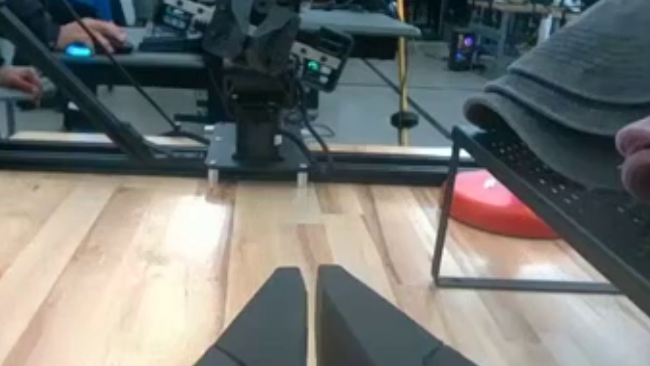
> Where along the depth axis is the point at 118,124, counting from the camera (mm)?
That's 738 mm.
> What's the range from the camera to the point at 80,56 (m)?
The depth is 1.159 m.
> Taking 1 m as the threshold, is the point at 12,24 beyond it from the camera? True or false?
false
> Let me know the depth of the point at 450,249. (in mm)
Roughly 610 mm.
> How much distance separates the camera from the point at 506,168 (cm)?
I'd say 40.3 cm.
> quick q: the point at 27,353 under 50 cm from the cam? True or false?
true
